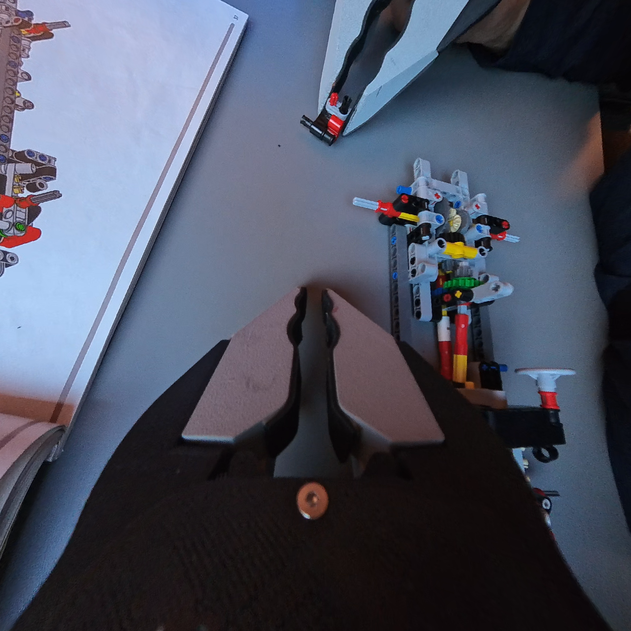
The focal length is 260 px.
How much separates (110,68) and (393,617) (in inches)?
9.34

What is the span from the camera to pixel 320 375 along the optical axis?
0.149 m

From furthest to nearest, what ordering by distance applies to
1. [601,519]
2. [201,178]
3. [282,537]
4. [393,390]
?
[601,519] > [201,178] > [393,390] > [282,537]

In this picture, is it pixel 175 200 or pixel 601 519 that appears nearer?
pixel 175 200

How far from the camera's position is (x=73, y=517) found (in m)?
0.106

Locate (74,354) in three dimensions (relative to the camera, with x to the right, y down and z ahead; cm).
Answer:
(-10.4, 1.7, 11.4)

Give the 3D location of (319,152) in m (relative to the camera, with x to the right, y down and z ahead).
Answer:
(0.003, -0.109, 0.177)

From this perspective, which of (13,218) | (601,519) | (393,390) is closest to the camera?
(393,390)

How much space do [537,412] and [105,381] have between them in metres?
0.201

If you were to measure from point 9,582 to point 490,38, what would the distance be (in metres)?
0.455

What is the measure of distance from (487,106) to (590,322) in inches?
8.43

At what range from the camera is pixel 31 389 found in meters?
0.107

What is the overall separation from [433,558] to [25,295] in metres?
0.165

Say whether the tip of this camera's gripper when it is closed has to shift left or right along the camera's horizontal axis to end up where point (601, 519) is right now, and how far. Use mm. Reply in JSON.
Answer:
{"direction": "right", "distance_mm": 205}

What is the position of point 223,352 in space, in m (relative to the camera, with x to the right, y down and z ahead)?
(-0.031, 0.013, 0.090)

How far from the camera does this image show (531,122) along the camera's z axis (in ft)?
0.853

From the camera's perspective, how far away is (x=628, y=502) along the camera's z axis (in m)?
0.194

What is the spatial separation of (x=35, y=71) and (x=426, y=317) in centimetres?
24.3

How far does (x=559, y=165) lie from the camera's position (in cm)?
26.1

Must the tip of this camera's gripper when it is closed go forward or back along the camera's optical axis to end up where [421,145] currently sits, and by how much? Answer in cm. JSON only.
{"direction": "forward", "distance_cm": 5.6}

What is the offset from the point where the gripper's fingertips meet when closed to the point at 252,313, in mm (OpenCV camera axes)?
(-34, 14, -8)

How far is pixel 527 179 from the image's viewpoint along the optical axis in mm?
241

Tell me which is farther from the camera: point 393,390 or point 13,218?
point 13,218

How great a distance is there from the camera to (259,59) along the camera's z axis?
17.7 centimetres

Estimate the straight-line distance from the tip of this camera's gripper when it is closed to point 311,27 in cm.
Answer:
20.2

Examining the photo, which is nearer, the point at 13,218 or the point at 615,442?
the point at 13,218

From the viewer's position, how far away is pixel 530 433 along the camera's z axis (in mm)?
123
